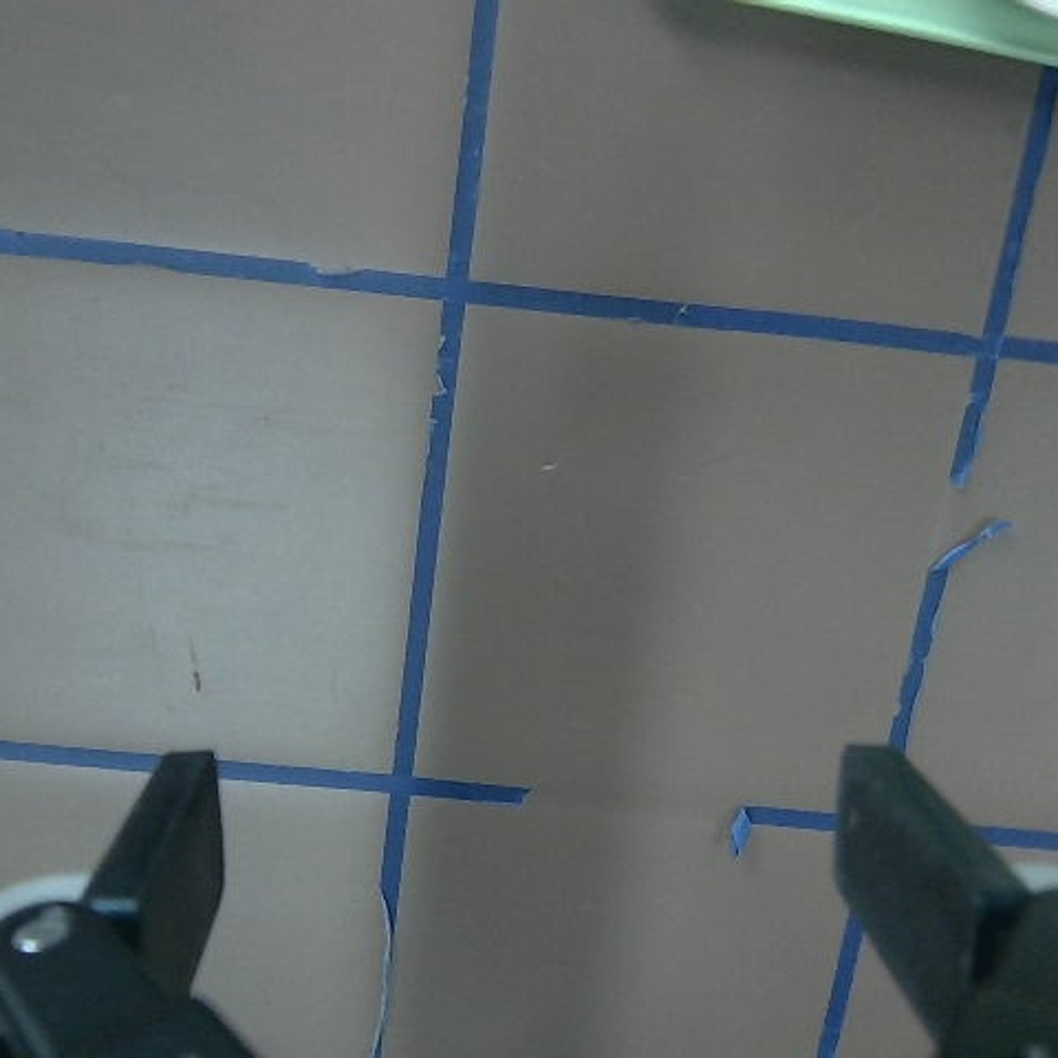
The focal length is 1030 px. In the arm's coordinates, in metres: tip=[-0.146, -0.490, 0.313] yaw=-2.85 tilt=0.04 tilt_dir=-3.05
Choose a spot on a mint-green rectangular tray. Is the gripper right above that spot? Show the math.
Mint-green rectangular tray: at (1054, 34)
Where the gripper would land: (468, 463)
Offset right in the image ≈ 0.243 m
Offset up in the image ≈ 0.177 m
Image right, in the arm's axes = (cos(yaw), sin(yaw)) = (cos(-2.85), sin(-2.85)) = (-0.958, -0.287)
Image up, in the arm's axes = (-sin(yaw), cos(yaw)) = (0.287, -0.958)
Move = offset right · image right + offset up · image up = 0.243 · (-0.958, -0.287) + 0.177 · (0.287, -0.958) = (-0.182, -0.239) m
Target = tip + move = (-0.146, -0.490) + (-0.182, -0.239) = (-0.328, -0.729) m
Distance to move = √((-0.182)² + (-0.239)²) = 0.300 m
Lined up (within 0.02 m)? 0.300 ≥ 0.02, so no
